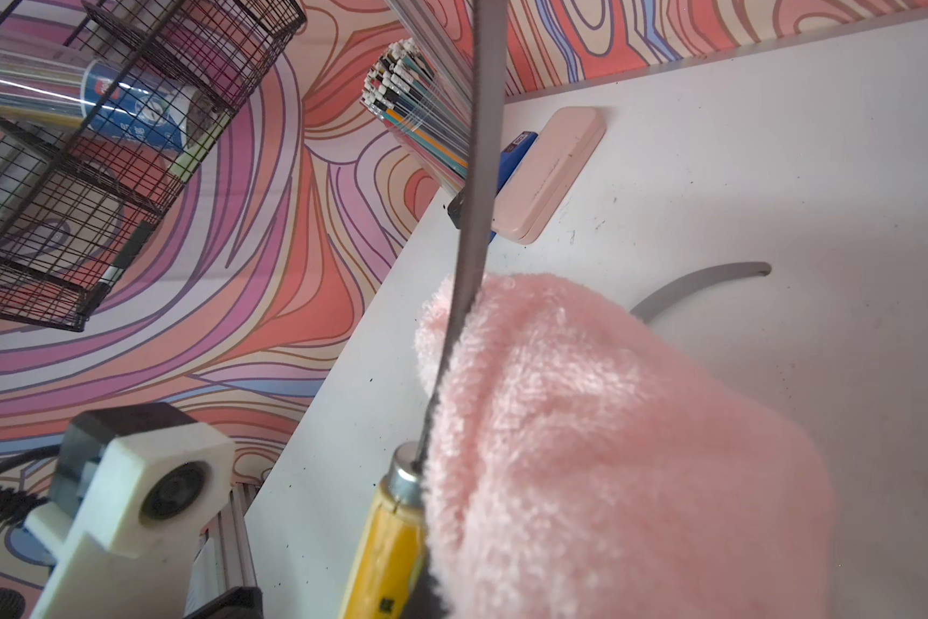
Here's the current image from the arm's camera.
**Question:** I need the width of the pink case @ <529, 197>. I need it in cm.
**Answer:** 6.5 cm.

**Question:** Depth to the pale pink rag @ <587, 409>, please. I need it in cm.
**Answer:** 6.4 cm.

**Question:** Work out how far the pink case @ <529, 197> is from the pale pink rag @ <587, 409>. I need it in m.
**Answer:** 0.358 m.

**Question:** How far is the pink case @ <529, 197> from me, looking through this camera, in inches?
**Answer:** 15.8 in.

